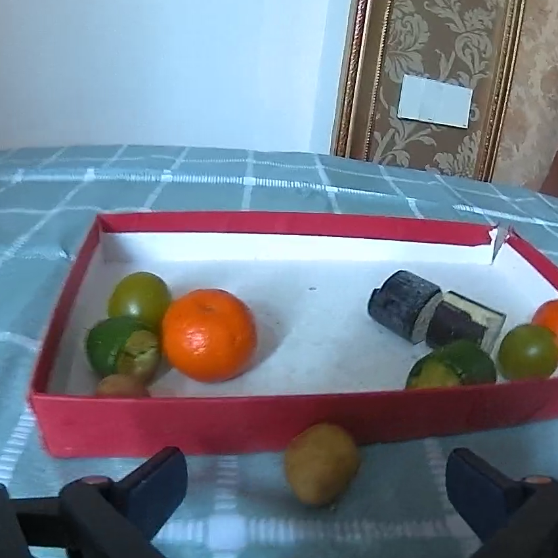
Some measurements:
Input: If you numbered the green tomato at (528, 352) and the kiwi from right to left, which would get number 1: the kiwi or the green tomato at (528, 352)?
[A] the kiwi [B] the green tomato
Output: [B]
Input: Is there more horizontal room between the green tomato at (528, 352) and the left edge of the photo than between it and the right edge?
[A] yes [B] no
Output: [A]
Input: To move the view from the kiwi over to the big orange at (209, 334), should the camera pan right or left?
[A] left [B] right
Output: [A]
